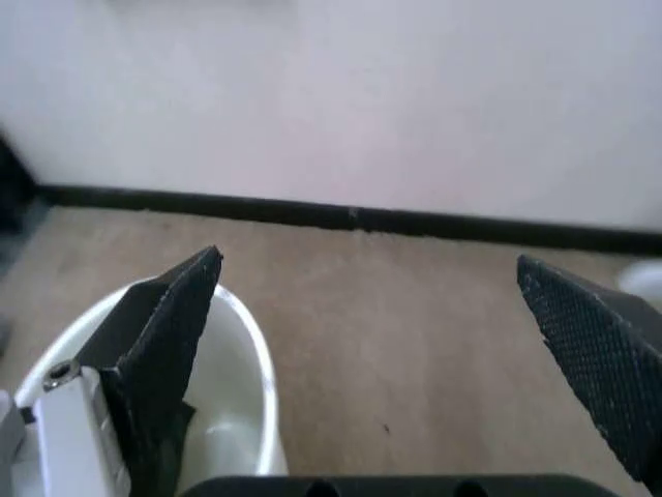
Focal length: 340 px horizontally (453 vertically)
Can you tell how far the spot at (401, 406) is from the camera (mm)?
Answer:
557
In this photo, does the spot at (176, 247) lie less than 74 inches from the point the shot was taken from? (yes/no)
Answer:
Yes
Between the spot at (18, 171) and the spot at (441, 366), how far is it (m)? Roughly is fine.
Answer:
0.99
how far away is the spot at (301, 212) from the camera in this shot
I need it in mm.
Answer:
743
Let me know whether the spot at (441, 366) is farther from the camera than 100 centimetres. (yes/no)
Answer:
No
